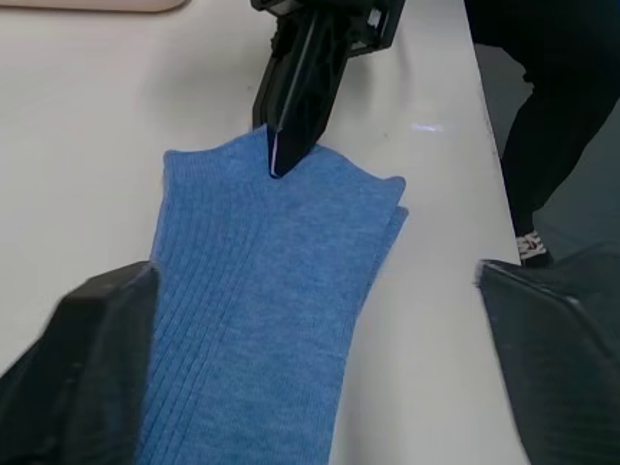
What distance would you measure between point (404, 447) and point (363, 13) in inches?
6.86

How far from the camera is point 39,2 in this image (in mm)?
335

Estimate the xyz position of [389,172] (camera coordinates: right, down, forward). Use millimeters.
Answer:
(39, -29, 281)

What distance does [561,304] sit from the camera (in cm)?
7.7

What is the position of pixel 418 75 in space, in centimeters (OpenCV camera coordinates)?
(6.4, -9.4, 34.1)

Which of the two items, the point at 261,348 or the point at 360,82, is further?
the point at 360,82

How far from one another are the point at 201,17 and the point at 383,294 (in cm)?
25.6

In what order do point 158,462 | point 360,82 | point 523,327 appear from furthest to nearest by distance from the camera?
point 360,82 > point 158,462 > point 523,327

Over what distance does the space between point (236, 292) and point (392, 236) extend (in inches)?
2.85

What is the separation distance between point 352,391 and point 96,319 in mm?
139

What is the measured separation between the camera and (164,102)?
316 millimetres

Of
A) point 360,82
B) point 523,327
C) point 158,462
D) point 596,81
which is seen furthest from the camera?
point 596,81

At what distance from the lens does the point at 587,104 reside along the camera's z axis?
35.85 inches

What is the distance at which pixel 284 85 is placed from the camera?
24.2 cm

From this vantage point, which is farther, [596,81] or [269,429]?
[596,81]

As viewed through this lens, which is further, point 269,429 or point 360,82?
point 360,82

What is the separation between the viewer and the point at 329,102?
25.4cm

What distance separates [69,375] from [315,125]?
0.663 ft

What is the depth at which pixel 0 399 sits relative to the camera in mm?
61

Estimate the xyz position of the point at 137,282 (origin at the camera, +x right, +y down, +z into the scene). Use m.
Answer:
(-0.027, 0.008, 0.086)

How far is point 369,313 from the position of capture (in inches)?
8.59

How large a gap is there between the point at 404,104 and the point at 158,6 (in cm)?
16.6

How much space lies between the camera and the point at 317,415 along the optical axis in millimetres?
179
